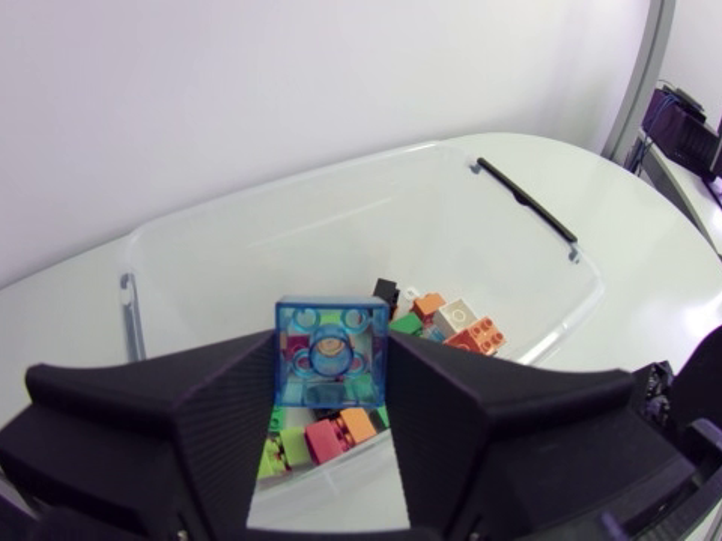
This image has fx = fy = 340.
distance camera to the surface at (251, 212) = 22.4 cm.
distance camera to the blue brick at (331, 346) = 9.9 cm.
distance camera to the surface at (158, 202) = 43.0 cm.
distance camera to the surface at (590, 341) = 36.2 cm.
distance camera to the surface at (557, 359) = 34.6 cm.
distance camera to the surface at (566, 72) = 72.7 cm.
